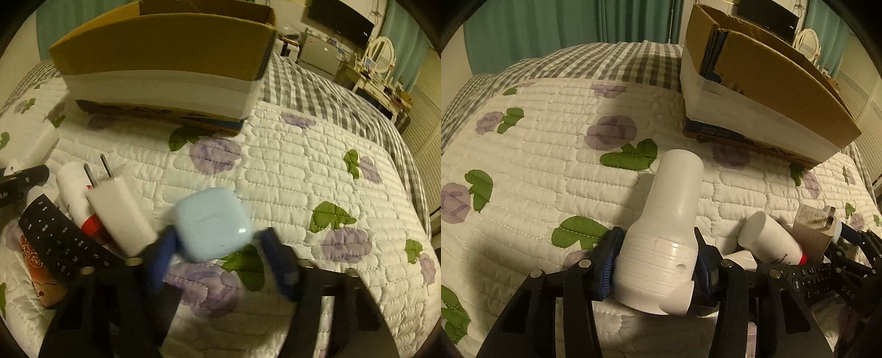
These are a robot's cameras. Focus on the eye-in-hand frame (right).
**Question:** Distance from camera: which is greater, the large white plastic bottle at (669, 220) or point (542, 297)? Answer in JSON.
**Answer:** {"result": "large white plastic bottle at (669, 220)"}

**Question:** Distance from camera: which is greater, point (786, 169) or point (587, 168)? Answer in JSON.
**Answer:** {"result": "point (786, 169)"}

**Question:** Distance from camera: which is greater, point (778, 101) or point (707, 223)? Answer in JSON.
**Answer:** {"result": "point (707, 223)"}

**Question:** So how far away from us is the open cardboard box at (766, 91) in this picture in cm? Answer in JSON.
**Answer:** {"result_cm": 8.2}

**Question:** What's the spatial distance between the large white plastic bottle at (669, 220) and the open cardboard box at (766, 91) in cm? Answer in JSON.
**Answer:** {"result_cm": 10.6}

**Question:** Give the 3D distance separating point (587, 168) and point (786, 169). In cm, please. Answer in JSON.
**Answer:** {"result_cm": 22.2}

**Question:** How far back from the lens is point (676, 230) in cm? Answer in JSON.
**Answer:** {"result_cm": 8.2}

